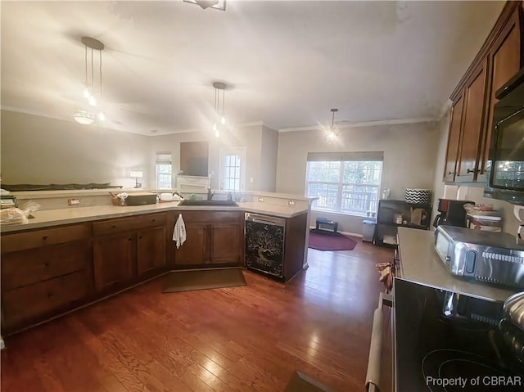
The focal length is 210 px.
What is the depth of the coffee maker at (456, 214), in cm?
192.6
